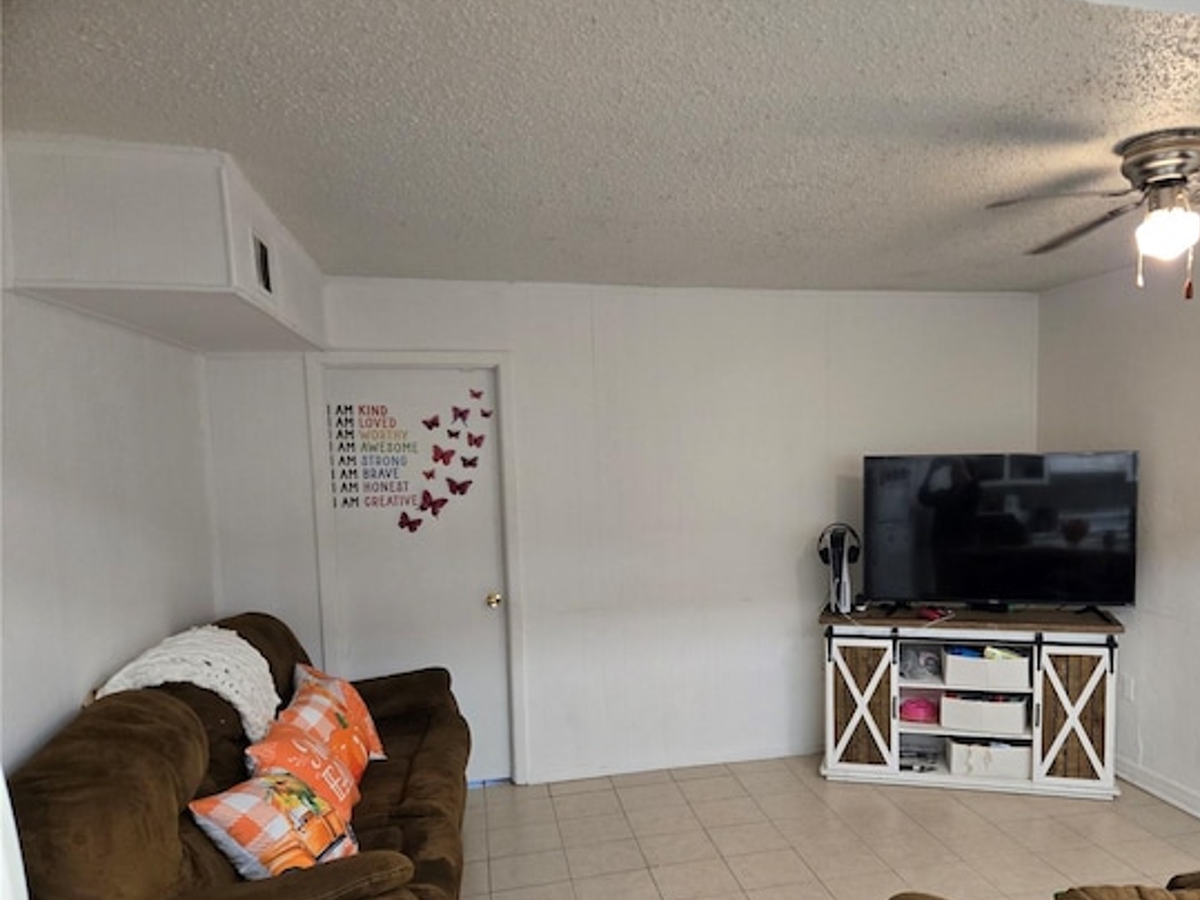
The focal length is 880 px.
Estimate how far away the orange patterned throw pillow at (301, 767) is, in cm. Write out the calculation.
Edges: (250, 746), (359, 802)
Real size ≈ 35.9 cm
Size in the image = sqrt((359 - 250)^2 + (802 - 746)^2) = 123 px
Distance = focal length * real size / size in the image = 880 * 35.9 / 123 = 256.8 cm
